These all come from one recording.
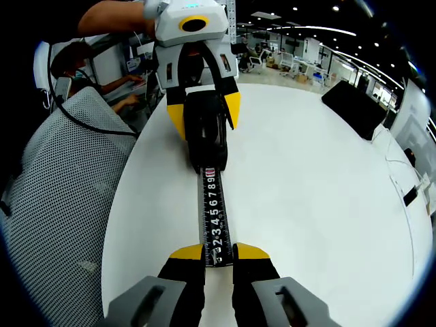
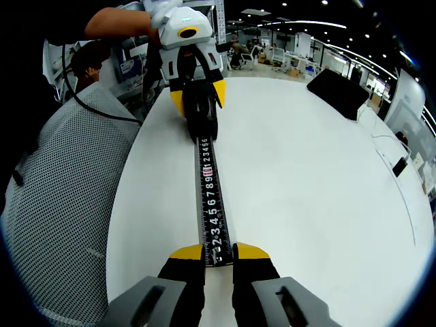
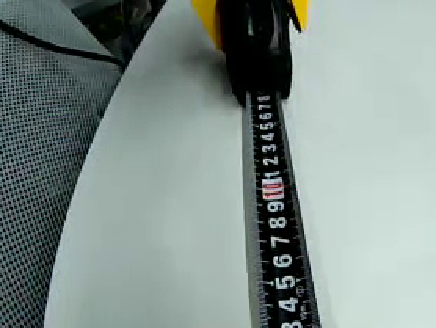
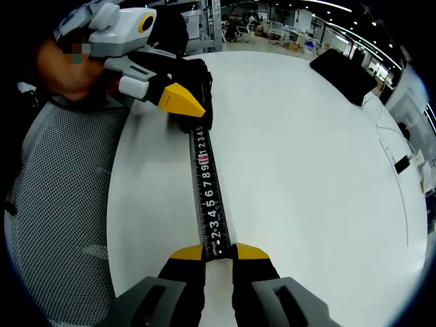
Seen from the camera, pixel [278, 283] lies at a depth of 0.048 m.
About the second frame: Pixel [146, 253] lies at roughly 0.121 m from the camera.
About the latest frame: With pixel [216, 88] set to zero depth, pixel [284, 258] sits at -0.118 m.
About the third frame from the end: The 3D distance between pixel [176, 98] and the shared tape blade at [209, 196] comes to 0.164 m.
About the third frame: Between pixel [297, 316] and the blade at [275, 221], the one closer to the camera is pixel [297, 316].
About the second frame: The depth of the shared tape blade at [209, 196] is 0.148 m.
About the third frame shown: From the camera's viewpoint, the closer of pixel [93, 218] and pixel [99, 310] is pixel [99, 310].
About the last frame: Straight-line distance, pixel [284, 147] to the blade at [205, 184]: 0.115 m.
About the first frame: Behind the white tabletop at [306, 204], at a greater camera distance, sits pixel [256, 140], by 0.071 m.
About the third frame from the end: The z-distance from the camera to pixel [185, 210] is 0.153 m.
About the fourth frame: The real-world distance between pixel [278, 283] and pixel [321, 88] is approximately 0.404 m.
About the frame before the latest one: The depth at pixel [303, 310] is 0.120 m.
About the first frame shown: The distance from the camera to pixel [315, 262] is 0.105 m.
